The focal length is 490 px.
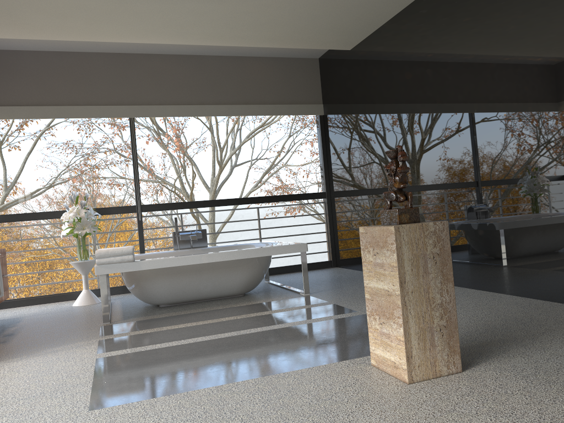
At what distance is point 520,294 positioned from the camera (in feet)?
12.5

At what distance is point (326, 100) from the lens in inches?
270

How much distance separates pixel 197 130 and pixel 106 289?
453 cm

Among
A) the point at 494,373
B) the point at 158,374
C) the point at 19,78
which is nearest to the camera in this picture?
the point at 494,373

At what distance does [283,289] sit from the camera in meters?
5.23

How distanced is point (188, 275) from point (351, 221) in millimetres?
2574

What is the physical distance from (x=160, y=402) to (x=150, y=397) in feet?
0.32

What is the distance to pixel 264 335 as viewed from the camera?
3277 mm

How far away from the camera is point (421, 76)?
15.7ft

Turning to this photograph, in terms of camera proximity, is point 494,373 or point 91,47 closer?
point 494,373

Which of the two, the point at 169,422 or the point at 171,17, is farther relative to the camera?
the point at 171,17

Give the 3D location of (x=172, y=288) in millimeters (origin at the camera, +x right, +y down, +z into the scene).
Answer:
(-1042, 780, 4633)

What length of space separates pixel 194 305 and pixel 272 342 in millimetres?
1824

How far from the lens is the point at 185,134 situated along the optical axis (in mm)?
8254

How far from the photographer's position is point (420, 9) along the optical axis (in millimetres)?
4711

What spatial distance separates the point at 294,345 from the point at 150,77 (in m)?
4.46

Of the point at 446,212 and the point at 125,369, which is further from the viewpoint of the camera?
the point at 446,212

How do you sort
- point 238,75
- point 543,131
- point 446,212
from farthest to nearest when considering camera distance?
1. point 238,75
2. point 446,212
3. point 543,131

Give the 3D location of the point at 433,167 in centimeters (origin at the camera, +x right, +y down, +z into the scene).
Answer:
(146, -38, 471)

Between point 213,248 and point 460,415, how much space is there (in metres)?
4.13

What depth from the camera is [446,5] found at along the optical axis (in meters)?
4.36

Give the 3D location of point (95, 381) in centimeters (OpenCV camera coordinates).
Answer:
(-99, 92, 258)

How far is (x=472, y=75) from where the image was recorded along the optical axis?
13.5 feet
